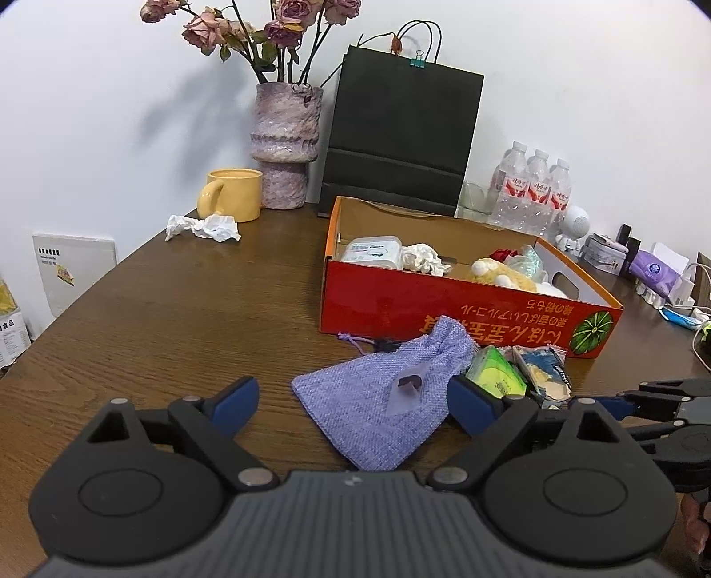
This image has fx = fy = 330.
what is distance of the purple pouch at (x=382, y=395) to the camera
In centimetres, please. 22.3 cm
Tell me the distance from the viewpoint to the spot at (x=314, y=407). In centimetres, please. 21.0 cm
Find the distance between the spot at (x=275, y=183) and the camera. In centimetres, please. 58.0 cm
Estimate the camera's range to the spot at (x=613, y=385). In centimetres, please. 27.7 cm
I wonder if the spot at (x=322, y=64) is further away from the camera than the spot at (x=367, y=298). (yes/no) Yes
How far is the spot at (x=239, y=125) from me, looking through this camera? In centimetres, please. 62.3 cm
